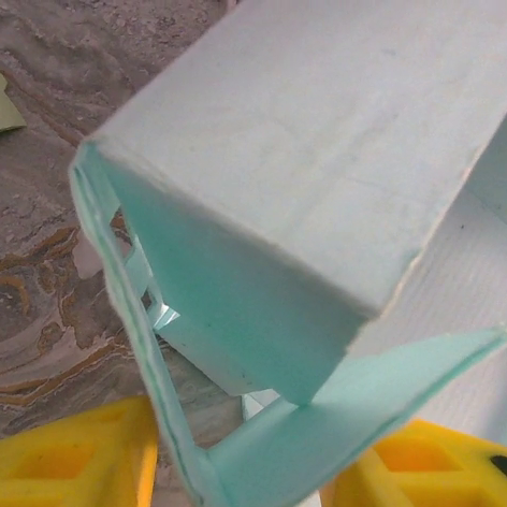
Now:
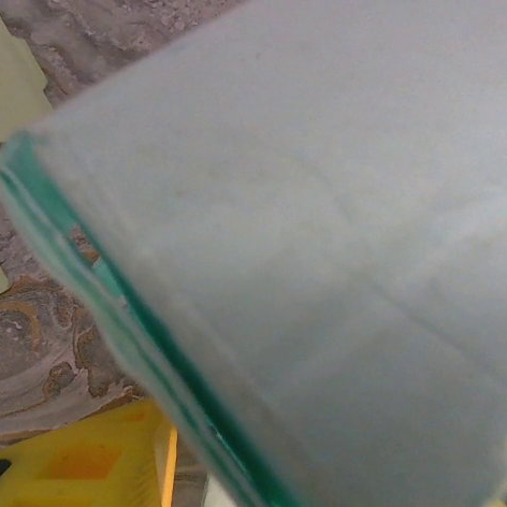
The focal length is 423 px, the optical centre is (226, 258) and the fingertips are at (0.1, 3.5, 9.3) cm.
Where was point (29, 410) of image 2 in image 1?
[28, 365]
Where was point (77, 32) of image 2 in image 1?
[28, 36]
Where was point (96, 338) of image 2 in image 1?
[78, 300]
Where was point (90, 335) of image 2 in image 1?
[73, 298]
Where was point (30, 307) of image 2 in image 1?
[17, 280]
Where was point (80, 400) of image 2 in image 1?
[70, 352]
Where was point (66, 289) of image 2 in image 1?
[46, 261]
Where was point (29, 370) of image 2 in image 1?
[23, 331]
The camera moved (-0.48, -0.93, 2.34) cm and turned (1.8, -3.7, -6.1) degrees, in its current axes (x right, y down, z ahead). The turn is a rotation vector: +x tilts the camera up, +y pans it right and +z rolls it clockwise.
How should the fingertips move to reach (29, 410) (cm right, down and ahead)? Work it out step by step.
In image 1: (28, 365)
Lens distortion: small
Corrected for the turn = (28, 365) rotated by (-1.8, 3.7, 6.1) degrees = (48, 356)
Shift in y = 356 - 410 = -54 px
Pixels from centre = 356 - 258 = 98 px
Depth = (focal length × move down - pixels from centre × move ahead) / shift = (423 × (-0.93) - 98 × 2.34) / (-54) = (-393.39 - 229.32) / (-54) = -622.71 / (-54) = 11.5 cm
Right of the camera = (x - centre x) × depth / focal length = (29 - 226) × 11.5 / 423 = -5.4 cm
Down from the camera = (y - centre y) × depth / focal length = (410 - 258) × 11.5 / 423 = 4.1 cm
From the fingertips = (right, down, depth) - fingertips = (-5.4, 4.1, 11.5) - (0.1, 3.5, 9.3) = (-5.5, 0.6, 2.2) cm
Is that point where the fingertips would close? no
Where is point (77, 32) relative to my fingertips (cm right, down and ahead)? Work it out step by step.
In image 1: (28, 36)
Lens distortion: small, but there's too little parallax to triangulate reliably
Estimated depth ≈ 14.8 cm
Right of the camera = (x - centre x) × depth / focal length = (77 - 226) × 14.8 / 423 = -5.2 cm
Down from the camera = (y - centre y) × depth / focal length = (32 - 258) × 14.8 / 423 = -7.9 cm
From the fingertips = (right, down, depth) - fingertips = (-5.2, -7.9, 14.8) - (0.1, 3.5, 9.3) = (-5.3, -11.4, 5.5) cm
Is that point where the fingertips would close? no
